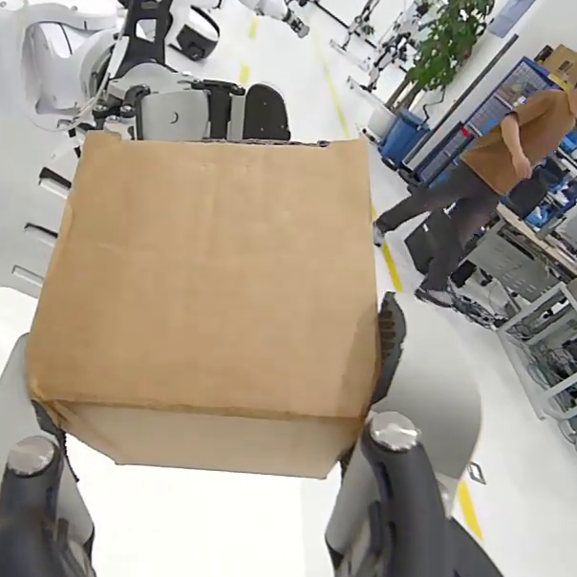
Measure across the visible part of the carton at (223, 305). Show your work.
Physical size ≈ 7.9 cm
Edges: (38, 301), (377, 310)
Size in the image = √((377 - 38)² + (310 - 301)²) = 339 px
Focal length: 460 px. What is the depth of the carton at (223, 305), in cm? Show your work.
Depth = focal length · physical size / size in the image = 460 · 7.9 / 339 = 10.7 cm
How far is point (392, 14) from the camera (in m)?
5.692
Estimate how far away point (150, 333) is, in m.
0.105
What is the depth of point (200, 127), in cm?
36.0
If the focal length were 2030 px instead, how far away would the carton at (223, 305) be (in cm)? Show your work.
Depth = focal length · physical size / size in the image = 2030 · 7.9 / 339 = 47.3 cm
